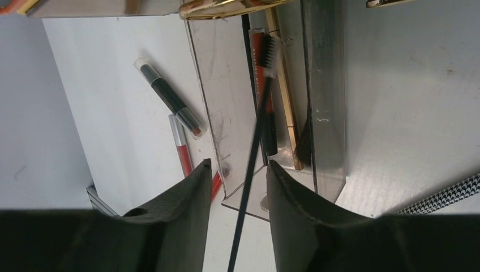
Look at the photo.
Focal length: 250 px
> If objects in the photo were listed from top to bottom, which of the red pencil near x=259, y=51 or the gold-handled brush near x=286, y=96 would come later?
the gold-handled brush
> If a loop walks image rows from top to bottom, which of the red pencil near x=259, y=51 or the thin black spoolie brush near x=259, y=121 does it hit last?
the thin black spoolie brush
